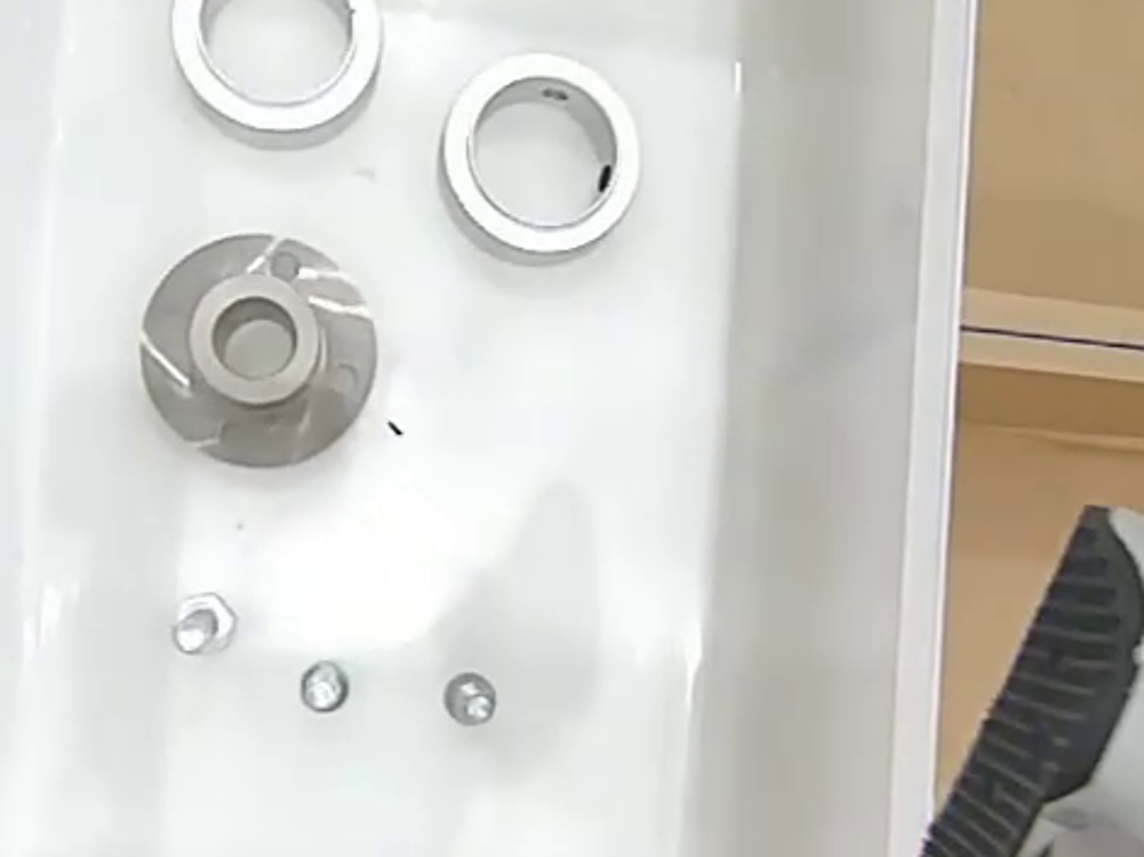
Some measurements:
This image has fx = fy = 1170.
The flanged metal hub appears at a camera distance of 27 centimetres.
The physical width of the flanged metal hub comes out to 5 centimetres.
